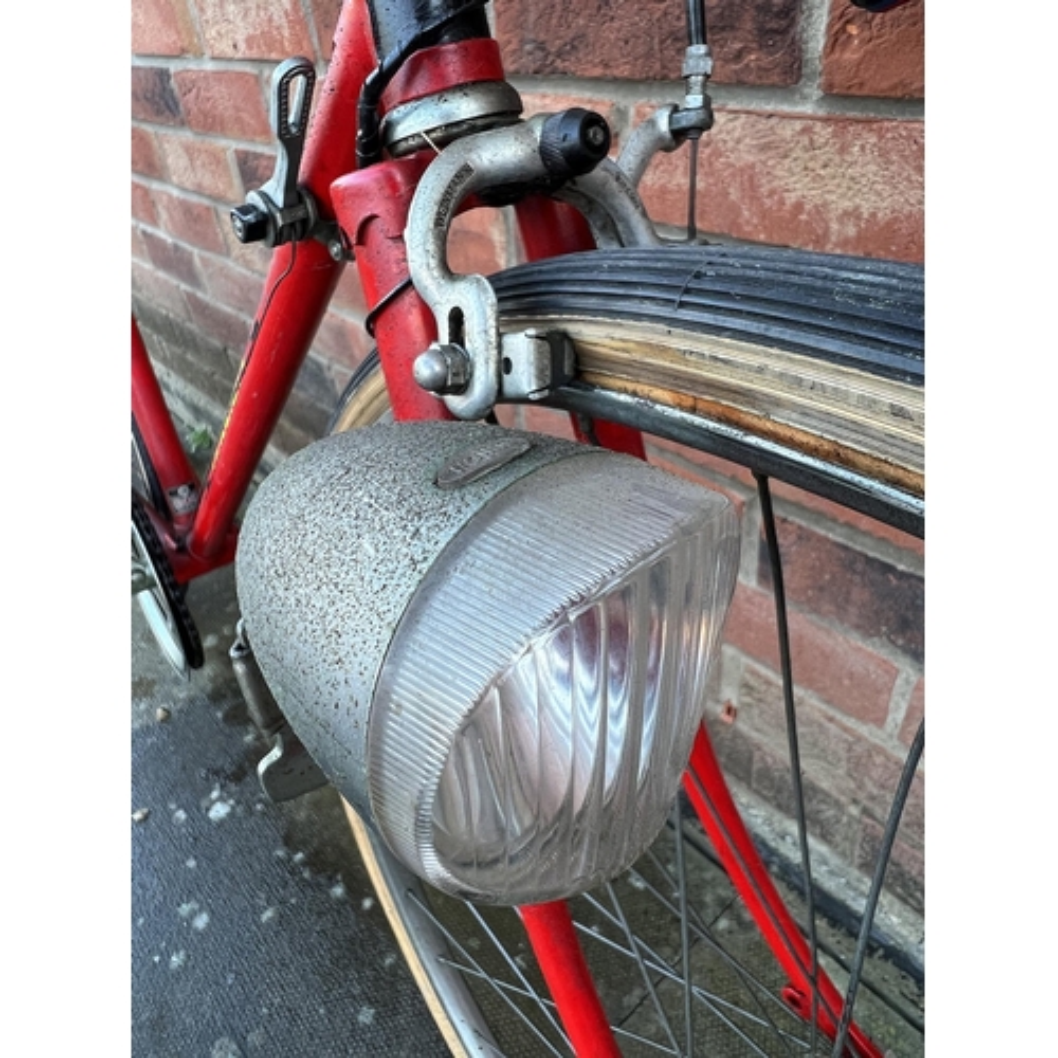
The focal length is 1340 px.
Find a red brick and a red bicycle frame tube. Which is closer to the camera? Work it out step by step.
Red brick: at (803, 183), depth ≈ 61.4 cm
Red bicycle frame tube: at (159, 428), depth ≈ 94.8 cm
Compare the depths: 61.4 < 94.8
Closer: red brick
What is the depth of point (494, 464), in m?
0.366
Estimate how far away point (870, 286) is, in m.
0.357
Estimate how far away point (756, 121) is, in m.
0.621
